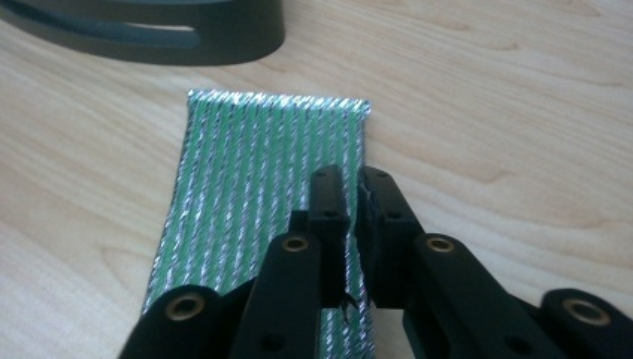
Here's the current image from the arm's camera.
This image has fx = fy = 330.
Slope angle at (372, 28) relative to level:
0 degrees
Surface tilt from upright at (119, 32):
71 degrees
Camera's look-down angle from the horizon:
64 degrees
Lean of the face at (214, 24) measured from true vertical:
4 degrees
